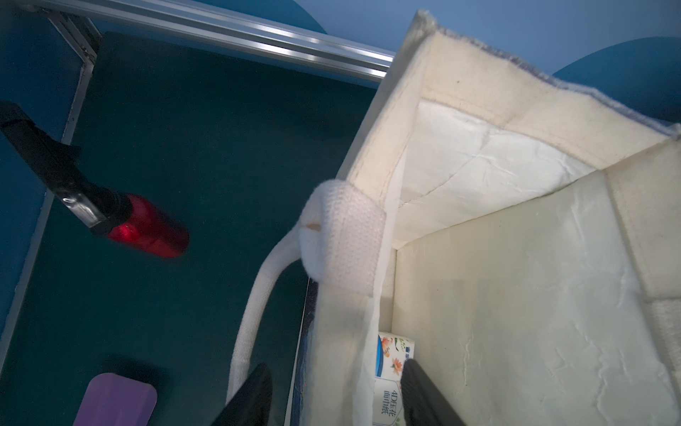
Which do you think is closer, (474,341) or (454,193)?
(454,193)

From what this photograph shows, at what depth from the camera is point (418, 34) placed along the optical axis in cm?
9.0

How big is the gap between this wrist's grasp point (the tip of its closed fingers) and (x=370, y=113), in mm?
95

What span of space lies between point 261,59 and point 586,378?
506mm

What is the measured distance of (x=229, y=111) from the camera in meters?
0.371

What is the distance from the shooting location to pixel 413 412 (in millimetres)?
78

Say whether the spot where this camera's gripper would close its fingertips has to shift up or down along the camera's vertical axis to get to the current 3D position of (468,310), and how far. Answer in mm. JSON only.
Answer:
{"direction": "down", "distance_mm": 29}

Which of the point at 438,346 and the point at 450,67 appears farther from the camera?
the point at 438,346

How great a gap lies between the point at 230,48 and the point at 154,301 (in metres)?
0.348

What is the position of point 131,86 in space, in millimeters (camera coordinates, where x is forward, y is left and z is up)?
(352, 304, 196)

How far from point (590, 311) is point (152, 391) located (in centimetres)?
41.2

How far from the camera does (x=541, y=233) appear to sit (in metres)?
0.177

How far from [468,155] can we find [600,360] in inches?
5.95

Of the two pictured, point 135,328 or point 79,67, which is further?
point 79,67

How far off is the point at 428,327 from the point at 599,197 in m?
0.204

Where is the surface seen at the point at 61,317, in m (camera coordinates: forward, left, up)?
(0.281, 0.327, -0.099)

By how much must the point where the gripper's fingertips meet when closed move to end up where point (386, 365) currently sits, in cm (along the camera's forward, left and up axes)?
(18.2, -5.7, -10.0)

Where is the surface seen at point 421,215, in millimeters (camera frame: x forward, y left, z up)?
(242, -86, 11)

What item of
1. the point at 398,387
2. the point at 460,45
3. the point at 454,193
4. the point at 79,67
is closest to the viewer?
the point at 460,45

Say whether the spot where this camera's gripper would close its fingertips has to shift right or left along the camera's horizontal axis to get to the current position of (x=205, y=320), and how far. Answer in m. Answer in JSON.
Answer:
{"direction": "left", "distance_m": 0.170}

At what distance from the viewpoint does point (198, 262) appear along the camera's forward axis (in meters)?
0.319

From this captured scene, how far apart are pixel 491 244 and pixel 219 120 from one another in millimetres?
392

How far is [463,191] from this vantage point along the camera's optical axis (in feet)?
0.598

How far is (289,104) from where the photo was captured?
394 millimetres

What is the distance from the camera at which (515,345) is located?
0.201 metres

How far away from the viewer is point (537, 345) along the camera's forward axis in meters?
0.185

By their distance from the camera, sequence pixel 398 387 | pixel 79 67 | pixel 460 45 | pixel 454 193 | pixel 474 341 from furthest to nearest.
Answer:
pixel 79 67
pixel 398 387
pixel 474 341
pixel 454 193
pixel 460 45
